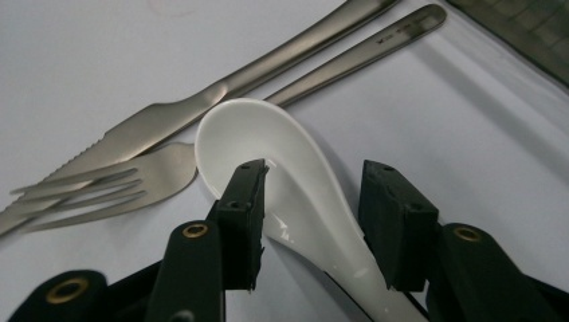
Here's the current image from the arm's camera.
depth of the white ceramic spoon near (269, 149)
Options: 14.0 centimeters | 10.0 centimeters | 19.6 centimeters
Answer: 10.0 centimeters
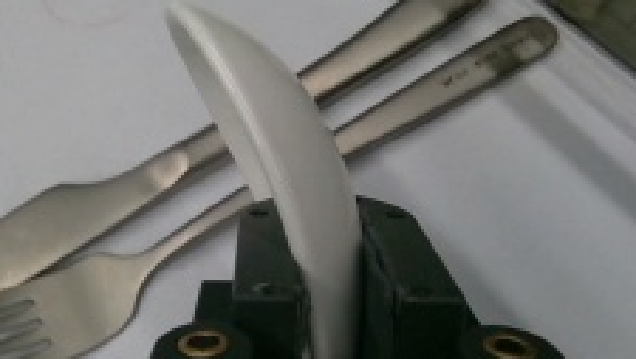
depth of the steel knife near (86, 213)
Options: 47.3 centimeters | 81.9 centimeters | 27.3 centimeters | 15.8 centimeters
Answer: 15.8 centimeters
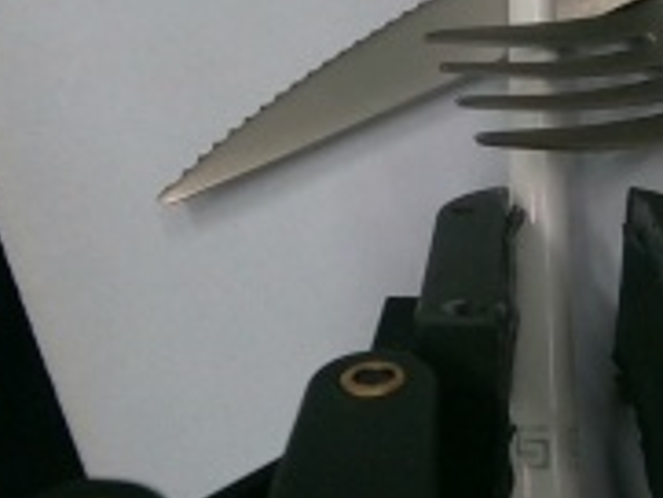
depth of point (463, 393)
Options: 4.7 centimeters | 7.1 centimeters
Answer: 7.1 centimeters
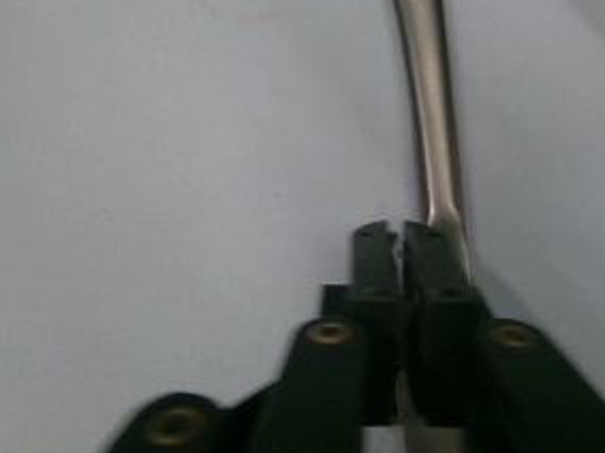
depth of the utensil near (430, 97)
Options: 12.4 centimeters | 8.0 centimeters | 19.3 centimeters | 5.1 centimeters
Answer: 12.4 centimeters
